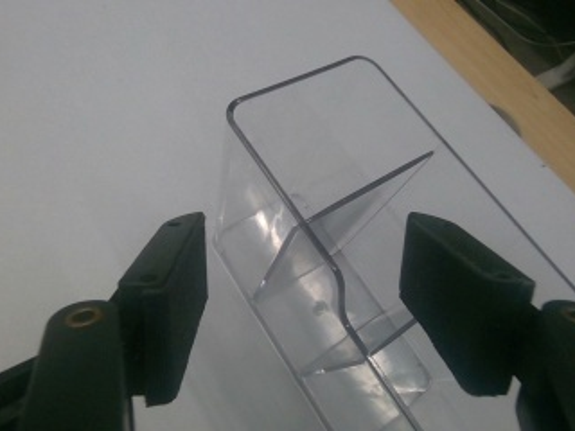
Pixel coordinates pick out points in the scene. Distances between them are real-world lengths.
Based on this photo, what's the distance between pixel (559,245) and pixel (11,140)?

13.2 in

hey which is further back, pixel (559,245) or pixel (475,74)

pixel (475,74)

closest to cam between pixel (11,140) and pixel (441,103)?

pixel (11,140)

So is pixel (176,254) further from the camera than 7 in, would you say? Write 1 for yes and 0 for no.

0

Roughly how far is pixel (168,58) from pixel (176,254) in the actual scene?

8.4 in

How far back from the lens is pixel (11,320)?

6.5 in

